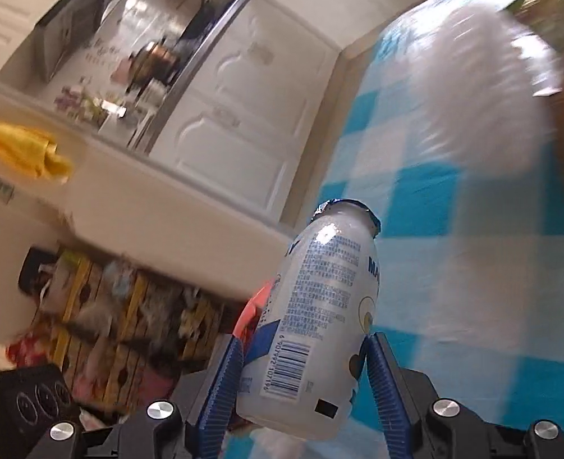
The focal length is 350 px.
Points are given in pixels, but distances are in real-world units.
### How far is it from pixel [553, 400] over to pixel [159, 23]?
The distance is about 244.9 centimeters.

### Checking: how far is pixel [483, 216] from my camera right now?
The depth is 16.2 centimeters.

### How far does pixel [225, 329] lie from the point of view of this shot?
148.1 centimeters.

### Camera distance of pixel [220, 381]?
The depth is 8.6 centimeters.

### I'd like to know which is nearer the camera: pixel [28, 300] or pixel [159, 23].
Looks like pixel [28, 300].

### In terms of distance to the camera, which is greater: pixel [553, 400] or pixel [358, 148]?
Probably pixel [358, 148].

